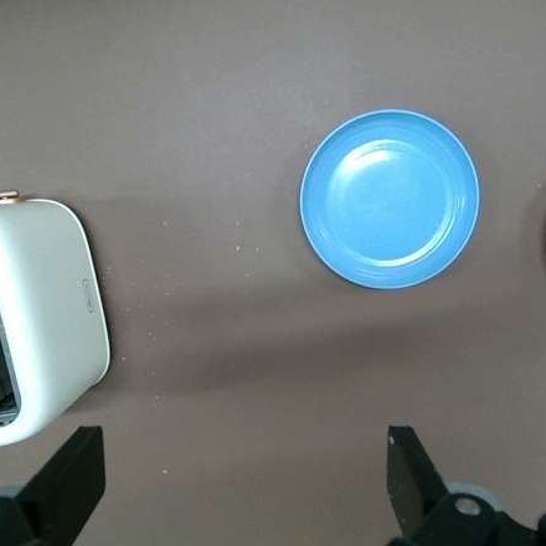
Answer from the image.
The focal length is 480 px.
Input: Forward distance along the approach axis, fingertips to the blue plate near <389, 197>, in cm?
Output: 39.3 cm
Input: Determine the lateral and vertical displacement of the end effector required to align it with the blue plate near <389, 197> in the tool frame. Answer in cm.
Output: Right by 13.5 cm, then up by 9.1 cm
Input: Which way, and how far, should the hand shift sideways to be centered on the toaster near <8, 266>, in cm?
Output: Left by 22.5 cm
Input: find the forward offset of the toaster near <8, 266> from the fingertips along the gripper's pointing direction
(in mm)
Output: 254 mm
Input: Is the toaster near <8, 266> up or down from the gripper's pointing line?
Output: Up
